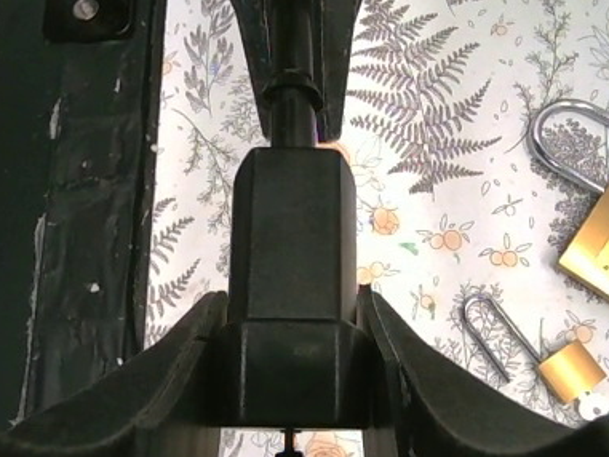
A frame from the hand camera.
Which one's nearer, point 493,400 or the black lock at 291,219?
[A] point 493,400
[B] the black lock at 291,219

A

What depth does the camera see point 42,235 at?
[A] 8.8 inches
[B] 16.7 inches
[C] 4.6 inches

B

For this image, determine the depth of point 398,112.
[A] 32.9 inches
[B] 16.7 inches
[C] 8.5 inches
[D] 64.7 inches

B

